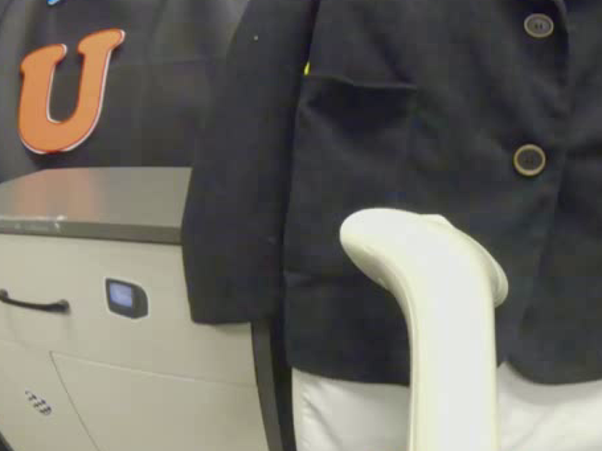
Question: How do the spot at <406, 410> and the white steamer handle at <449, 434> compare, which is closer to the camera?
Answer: The white steamer handle at <449, 434>.

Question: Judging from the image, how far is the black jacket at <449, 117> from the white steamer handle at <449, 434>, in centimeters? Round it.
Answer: Roughly 24 centimeters.

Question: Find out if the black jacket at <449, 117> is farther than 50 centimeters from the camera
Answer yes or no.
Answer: No.

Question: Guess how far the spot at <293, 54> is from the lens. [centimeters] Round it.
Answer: Roughly 28 centimeters.

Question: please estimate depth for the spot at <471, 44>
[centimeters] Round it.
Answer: Roughly 27 centimeters.

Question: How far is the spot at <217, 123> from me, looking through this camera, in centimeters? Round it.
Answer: Roughly 29 centimeters.

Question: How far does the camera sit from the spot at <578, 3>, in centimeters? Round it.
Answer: Roughly 25 centimeters.

